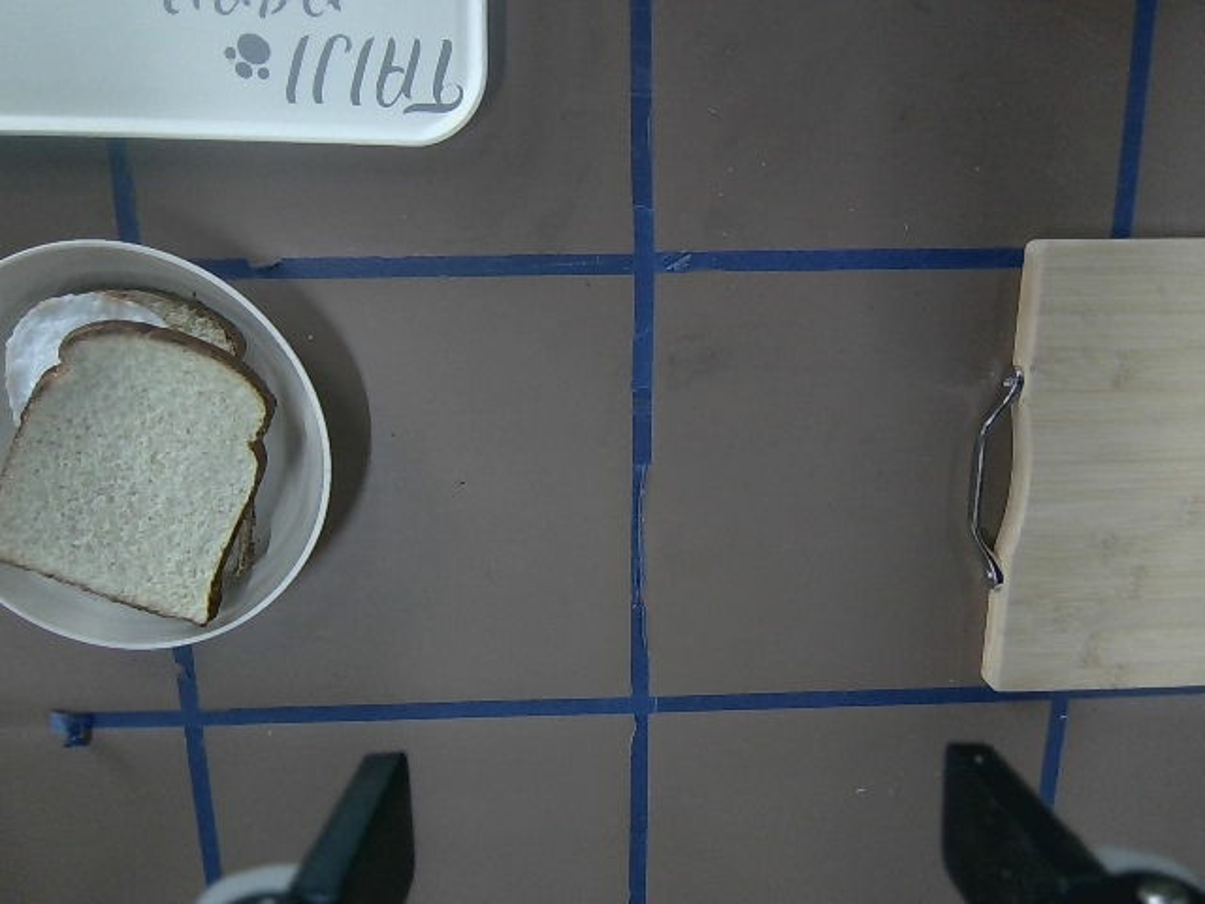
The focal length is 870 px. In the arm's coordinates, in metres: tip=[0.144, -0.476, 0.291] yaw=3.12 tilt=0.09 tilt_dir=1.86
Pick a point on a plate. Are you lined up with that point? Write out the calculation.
Plate: pixel (294, 490)
Going straight down, the gripper lands at: (614, 464)
Offset right in the picture ≈ -0.162 m
Offset up in the picture ≈ -0.010 m
Picture right, in the arm's axes = (cos(yaw), sin(yaw)) = (cos(3.12), sin(3.12)) = (-1.000, 0.022)
Picture up, in the arm's axes = (-sin(yaw), cos(yaw)) = (-0.022, -1.000)
Move = offset right × picture right + offset up × picture up = -0.162 × (-1.000, 0.022) + (-0.010) × (-0.022, -1.000) = (0.162, 0.006) m
Target = tip + move = (0.144, -0.476) + (0.162, 0.006) = (0.306, -0.470) m
Distance to move = √(0.162² + 0.006²) = 0.162 m
Lined up (within 0.02 m)? 0.162 ≥ 0.02, so no
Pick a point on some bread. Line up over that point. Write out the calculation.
Bread: pixel (132, 471)
Going straight down, the gripper lands at: (614, 464)
Offset right in the picture ≈ -0.222 m
Offset up in the picture ≈ 0.008 m
Picture right, in the arm's axes = (cos(yaw), sin(yaw)) = (cos(3.12), sin(3.12)) = (-1.000, 0.022)
Picture up, in the arm's axes = (-sin(yaw), cos(yaw)) = (-0.022, -1.000)
Move = offset right × picture right + offset up × picture up = -0.222 × (-1.000, 0.022) + 0.008 × (-0.022, -1.000) = (0.222, -0.013) m
Target = tip + move = (0.144, -0.476) + (0.222, -0.013) = (0.366, -0.489) m
Distance to move = √(0.222² + (-0.013)²) = 0.222 m
Already lined up (within 0.02 m)? 0.222 ≥ 0.02, so no
